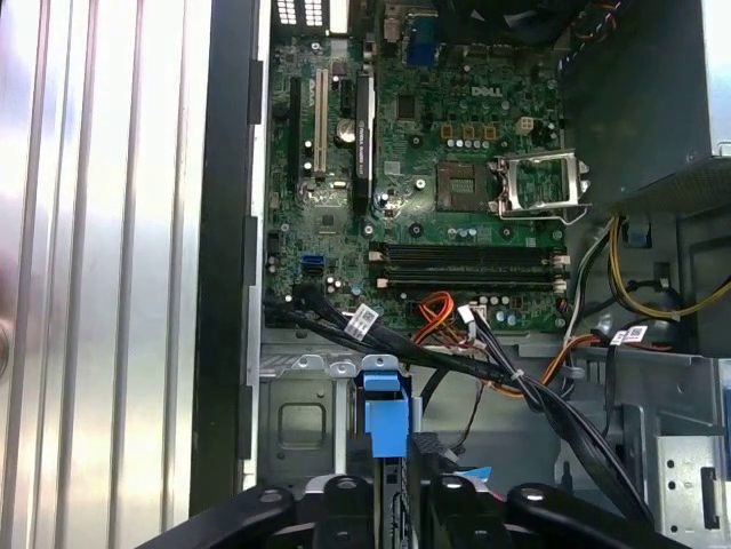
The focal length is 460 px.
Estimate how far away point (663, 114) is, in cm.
27.4
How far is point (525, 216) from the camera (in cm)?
37.4
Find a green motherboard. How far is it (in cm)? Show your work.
Pixel: (452, 114)
Edges: (414, 327), (418, 67)
Size in the image = sqrt((418 - 414)^2 + (327 - 67)^2) = 260 px
Real size: about 21.9 cm
Distance from the camera = focal length * real size / size in the image = 460 * 21.9 / 260 = 38.7 cm
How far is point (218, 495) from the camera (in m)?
0.190
